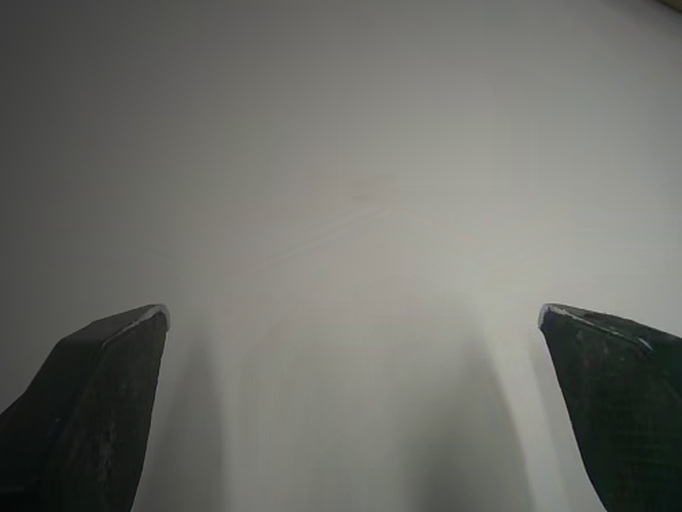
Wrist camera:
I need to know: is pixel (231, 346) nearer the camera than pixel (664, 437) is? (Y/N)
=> N
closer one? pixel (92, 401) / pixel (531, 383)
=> pixel (92, 401)
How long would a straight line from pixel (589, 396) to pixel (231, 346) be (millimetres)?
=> 71 millimetres
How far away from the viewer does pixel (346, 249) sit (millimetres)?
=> 132 millimetres
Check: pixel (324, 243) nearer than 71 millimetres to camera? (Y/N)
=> N
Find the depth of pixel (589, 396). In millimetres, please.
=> 86 millimetres
